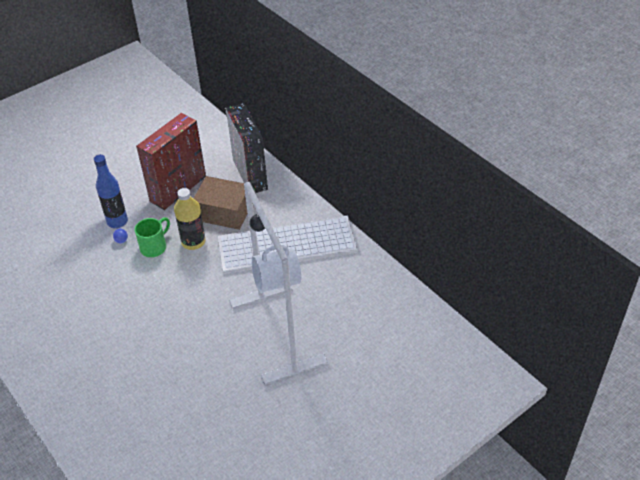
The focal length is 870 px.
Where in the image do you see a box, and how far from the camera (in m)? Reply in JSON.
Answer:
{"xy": [171, 160], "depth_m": 2.355}

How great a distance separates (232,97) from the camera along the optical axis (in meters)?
3.144

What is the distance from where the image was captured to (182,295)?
2219 mm

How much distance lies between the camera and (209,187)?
2379mm

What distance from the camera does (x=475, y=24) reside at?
4.344 metres

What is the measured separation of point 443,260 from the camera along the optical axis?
2.525 meters

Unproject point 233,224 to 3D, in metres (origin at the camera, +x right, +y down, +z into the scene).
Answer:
(-0.235, -0.042, 2.361)

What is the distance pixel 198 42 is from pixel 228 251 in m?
1.149

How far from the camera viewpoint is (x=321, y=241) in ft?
7.583

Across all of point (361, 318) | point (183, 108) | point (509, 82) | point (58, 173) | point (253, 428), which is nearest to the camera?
point (253, 428)

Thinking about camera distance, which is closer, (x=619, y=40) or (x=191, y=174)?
(x=191, y=174)

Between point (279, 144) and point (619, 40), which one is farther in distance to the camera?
point (619, 40)

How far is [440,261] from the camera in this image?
2.541 meters

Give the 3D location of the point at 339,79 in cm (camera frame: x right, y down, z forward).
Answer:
(5.6, -46.0, 249.8)

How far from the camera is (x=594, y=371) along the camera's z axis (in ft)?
7.220

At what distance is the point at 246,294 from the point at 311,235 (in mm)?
254

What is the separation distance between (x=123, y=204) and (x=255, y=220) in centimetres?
60.3

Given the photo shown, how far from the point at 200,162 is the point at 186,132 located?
0.441 feet
